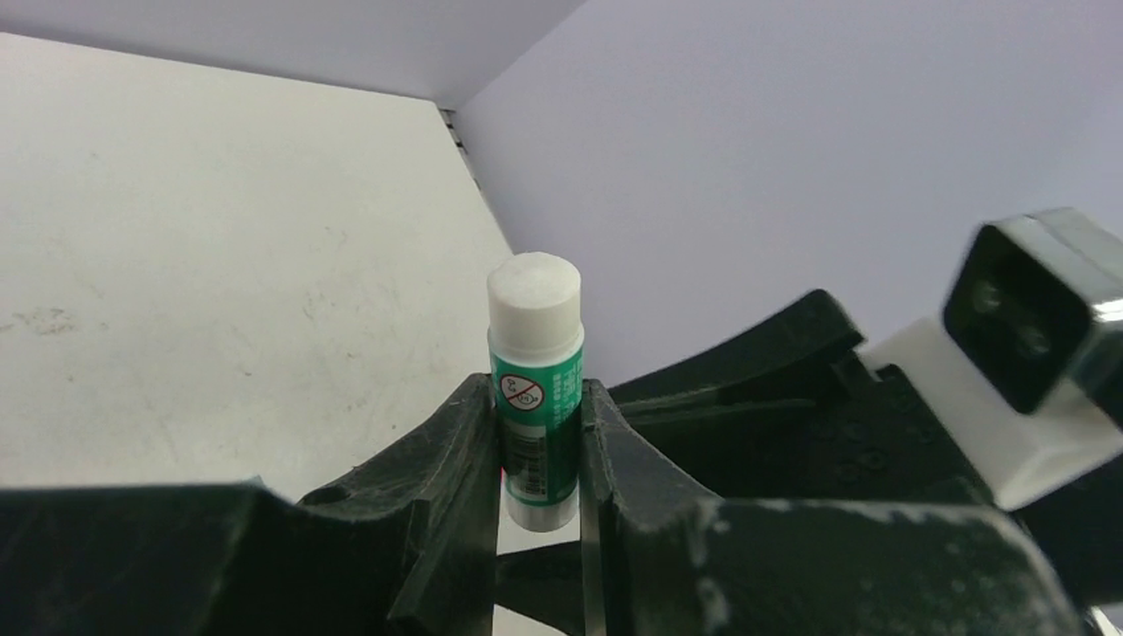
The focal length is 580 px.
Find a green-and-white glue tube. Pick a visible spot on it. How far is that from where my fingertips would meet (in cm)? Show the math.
Where the fingertips would meet: pixel (538, 390), depth ≈ 14.9 cm
Green-and-white glue tube: pixel (535, 334), depth ≈ 10.6 cm
Forward = object depth - fingertip depth = 10.6 - 14.9 = -4.3 cm
Right of the fingertips ≈ 0.1 cm
Down from the fingertips ≈ -1.5 cm
Total distance = √(forward² + right² + down²) = √((-4.3)² + 0.1² + (-1.5)²) = 4.6 cm
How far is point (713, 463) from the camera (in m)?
0.19
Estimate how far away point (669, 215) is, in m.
0.74
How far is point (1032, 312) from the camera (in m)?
0.14
